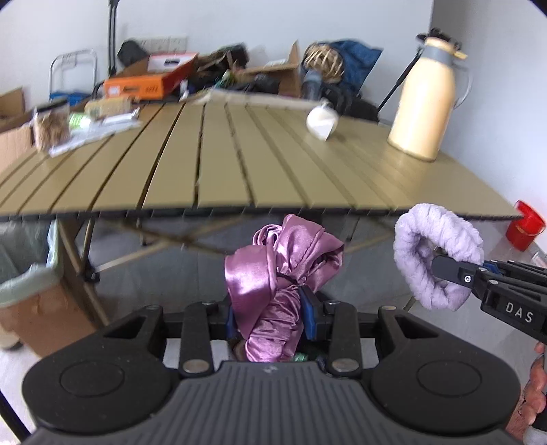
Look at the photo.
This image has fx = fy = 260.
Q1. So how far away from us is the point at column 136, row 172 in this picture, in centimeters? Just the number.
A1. 29.0

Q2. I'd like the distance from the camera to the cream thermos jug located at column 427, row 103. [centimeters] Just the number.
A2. 46.8

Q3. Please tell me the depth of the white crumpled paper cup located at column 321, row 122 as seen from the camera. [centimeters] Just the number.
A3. 49.0

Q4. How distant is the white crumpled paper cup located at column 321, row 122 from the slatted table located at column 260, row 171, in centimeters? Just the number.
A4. 24.8

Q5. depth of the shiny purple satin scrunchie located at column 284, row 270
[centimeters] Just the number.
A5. 15.6

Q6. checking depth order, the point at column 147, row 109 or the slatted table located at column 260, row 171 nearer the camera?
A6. slatted table located at column 260, row 171

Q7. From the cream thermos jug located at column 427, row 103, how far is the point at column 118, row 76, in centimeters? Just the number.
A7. 94.5

